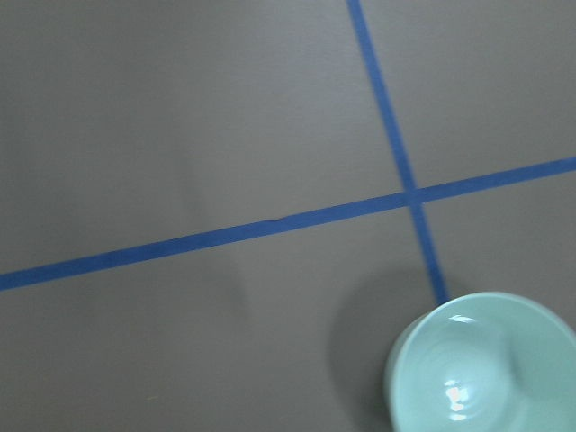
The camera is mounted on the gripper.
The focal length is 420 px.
In this image, is the spot at (103, 116) over 7.6 in away from the camera? Write 1 for yes and 0 for no.
=> 1
Depth of the spot at (40, 338) from the viewer (inches)?
=> 11.0
What's the as-the-crow-flies distance from the spot at (191, 196) to the spot at (40, 338) (inches)?
=> 5.5
How distant is the spot at (303, 131) from the spot at (472, 379) (inches)?
=> 8.4
What's the camera's distance to the spot at (303, 131) (inches)?
=> 12.2
what is distance of the spot at (398, 47) to the camera
Report lengths in inches.
=> 12.8
I'd like the distance from the camera to the spot at (251, 172). Report lengths in inches.
=> 12.0
